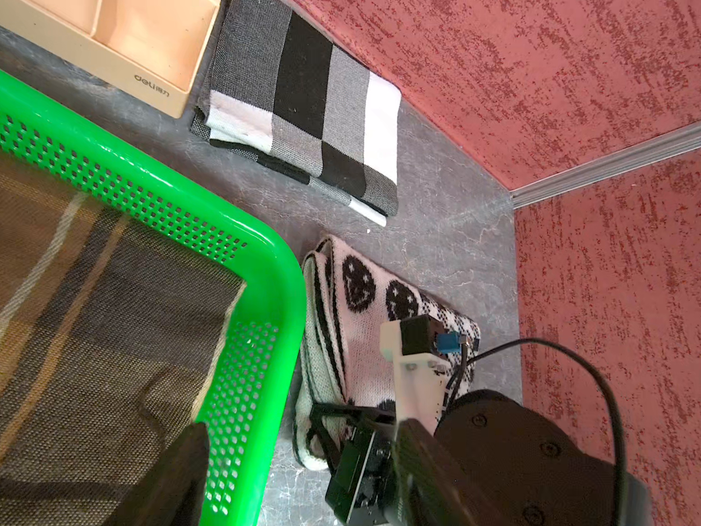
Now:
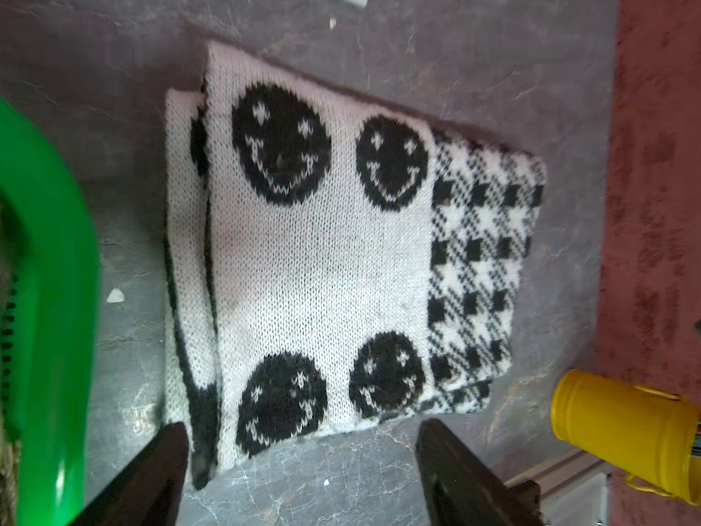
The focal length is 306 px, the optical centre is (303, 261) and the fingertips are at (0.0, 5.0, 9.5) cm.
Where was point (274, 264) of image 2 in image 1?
[348, 340]
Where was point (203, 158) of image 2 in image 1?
[327, 282]
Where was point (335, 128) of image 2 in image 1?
[377, 281]
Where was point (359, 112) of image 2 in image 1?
[387, 277]
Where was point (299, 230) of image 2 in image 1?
[359, 326]
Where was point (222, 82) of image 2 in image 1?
[339, 252]
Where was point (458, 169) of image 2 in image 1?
[433, 316]
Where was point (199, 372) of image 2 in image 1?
[320, 391]
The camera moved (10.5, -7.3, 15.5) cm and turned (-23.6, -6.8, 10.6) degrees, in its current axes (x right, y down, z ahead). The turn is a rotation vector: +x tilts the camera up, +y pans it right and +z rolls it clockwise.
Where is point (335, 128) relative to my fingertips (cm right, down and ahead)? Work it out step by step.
In image 1: (377, 281)
Lens distortion: small
Corrected for the turn = (377, 281) rotated by (23.6, 6.8, -10.6) degrees = (414, 129)
Parallax in x = 414 - 335 = 79 px
Pixels from centre = 414 - 303 = 111 px
Depth = (focal length * move right - pixels from centre * move ahead) / parallax = (306 * 10.5 - 111 * 15.5) / 79 = (3213 - 1720.5) / 79 = 1492.5 / 79 = 18.9 cm
Right of the camera: about 2.0 cm
Down from the camera: about -7.7 cm
Offset = (right, down, depth) - fingertips = (2.0, -7.7, 18.9) - (0.0, 5.0, 9.5) = (2.0, -12.7, 9.4) cm
Between the fingers? no
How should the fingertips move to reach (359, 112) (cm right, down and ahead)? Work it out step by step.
In image 1: (387, 277)
Lens distortion: small
Corrected for the turn = (387, 277) rotated by (23.6, 6.8, -10.6) degrees = (425, 122)
Parallax in x = 425 - 359 = 66 px
Pixels from centre = 425 - 303 = 122 px
Depth = (focal length * move right - pixels from centre * move ahead) / parallax = (306 * 10.5 - 122 * 15.5) / 66 = (3213 - 1891) / 66 = 1322 / 66 = 20.0 cm
Right of the camera: about 3.7 cm
Down from the camera: about -9.1 cm
Offset = (right, down, depth) - fingertips = (3.7, -9.1, 20.0) - (0.0, 5.0, 9.5) = (3.7, -14.1, 10.5) cm
Between the fingers? no
